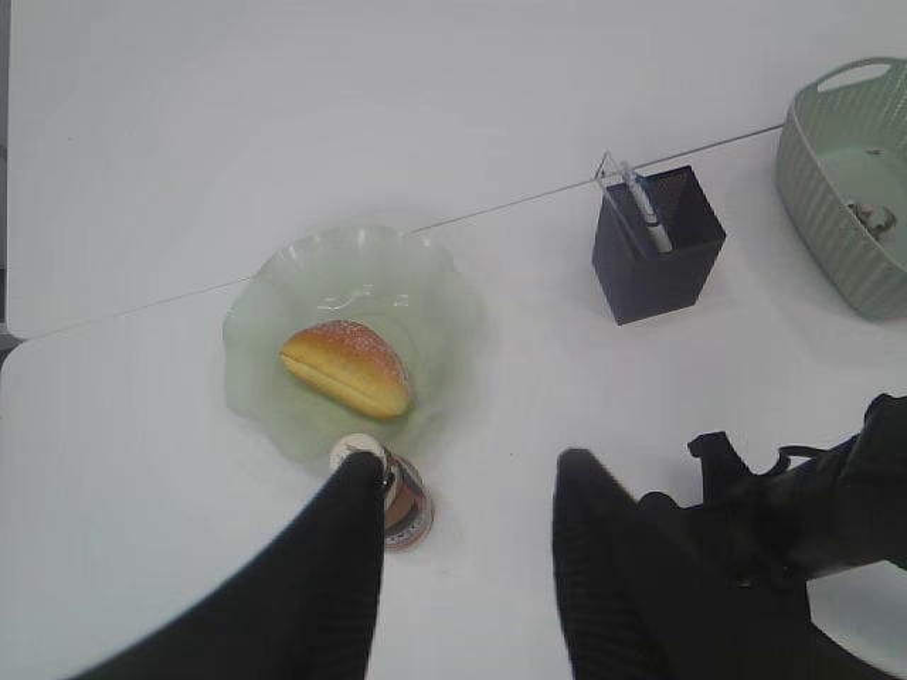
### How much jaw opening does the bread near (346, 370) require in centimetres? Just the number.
6.4

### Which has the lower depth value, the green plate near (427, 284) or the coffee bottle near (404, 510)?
coffee bottle

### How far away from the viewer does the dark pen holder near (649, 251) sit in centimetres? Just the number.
54.4

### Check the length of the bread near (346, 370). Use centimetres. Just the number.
10.8

